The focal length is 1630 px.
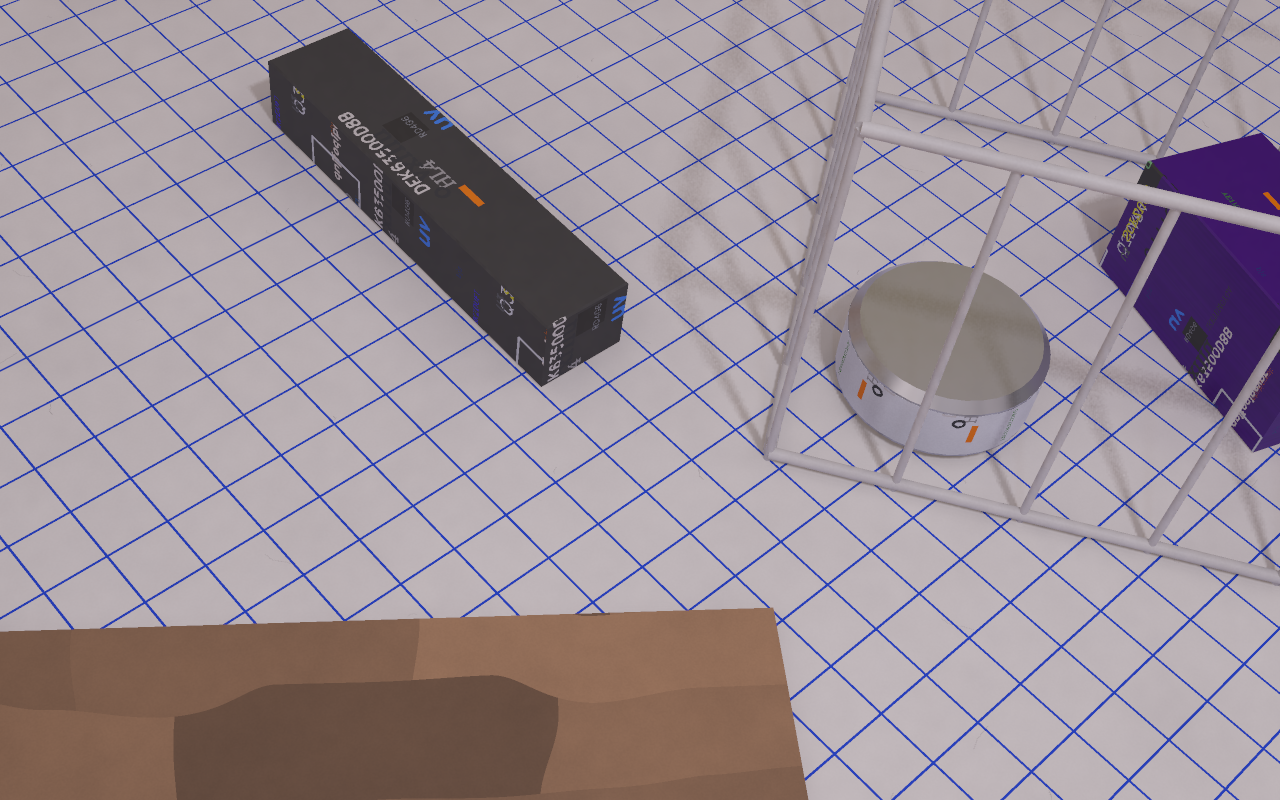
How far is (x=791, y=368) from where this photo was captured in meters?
0.62

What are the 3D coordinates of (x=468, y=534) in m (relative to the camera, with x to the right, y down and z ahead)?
(-0.065, 0.051, 0.621)

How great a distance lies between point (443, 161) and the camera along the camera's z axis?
0.70 metres

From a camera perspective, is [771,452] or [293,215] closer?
[771,452]

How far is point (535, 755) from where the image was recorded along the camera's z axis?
22.13 inches

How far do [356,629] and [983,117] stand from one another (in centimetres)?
41.4

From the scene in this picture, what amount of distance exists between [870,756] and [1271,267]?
0.884 ft

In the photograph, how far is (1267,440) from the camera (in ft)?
2.26

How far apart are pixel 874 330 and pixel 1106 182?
16.0 centimetres

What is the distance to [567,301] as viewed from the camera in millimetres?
652

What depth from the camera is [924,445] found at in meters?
0.66

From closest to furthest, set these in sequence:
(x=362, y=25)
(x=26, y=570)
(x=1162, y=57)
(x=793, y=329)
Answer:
(x=26, y=570) → (x=793, y=329) → (x=362, y=25) → (x=1162, y=57)

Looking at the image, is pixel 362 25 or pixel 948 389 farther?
pixel 362 25

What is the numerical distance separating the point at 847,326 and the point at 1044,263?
13.3 centimetres

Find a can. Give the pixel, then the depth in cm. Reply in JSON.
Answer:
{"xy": [911, 343], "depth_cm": 66.2}

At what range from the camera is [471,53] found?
801mm

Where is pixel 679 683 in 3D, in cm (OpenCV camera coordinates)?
(1.4, 10.2, 58.6)

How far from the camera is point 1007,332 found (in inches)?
26.45
